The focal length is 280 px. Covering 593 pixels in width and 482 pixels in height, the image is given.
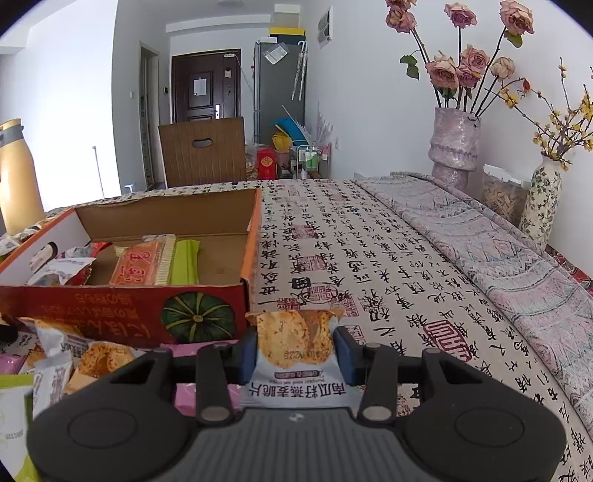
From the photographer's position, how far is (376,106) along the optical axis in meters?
1.155

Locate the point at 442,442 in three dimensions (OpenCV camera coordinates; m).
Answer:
(0.029, 0.035, 0.042)

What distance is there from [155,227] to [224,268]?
15.3 cm

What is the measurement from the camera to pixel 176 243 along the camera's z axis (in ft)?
1.040

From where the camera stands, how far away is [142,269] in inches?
10.47

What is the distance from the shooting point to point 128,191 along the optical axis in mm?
2480

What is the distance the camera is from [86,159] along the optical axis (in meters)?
2.025

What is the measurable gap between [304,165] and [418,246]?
5.519 ft

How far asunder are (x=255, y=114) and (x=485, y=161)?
8.905 feet

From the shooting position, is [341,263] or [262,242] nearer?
[341,263]

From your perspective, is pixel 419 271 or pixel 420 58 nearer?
pixel 419 271

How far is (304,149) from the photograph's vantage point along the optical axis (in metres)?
1.875

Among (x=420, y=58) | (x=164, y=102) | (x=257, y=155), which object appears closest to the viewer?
(x=420, y=58)

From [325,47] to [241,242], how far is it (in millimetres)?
2234

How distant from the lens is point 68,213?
0.322 metres

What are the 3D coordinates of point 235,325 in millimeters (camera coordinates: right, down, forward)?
(-44, 41, 193)

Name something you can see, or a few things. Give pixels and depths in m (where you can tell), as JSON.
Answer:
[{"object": "white pumpkin-crisp packet", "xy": [294, 356]}, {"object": "wooden chair", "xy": [202, 152], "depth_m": 1.078}, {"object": "jar", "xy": [500, 193], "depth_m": 0.446}]

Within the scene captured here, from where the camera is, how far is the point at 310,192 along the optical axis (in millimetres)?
592
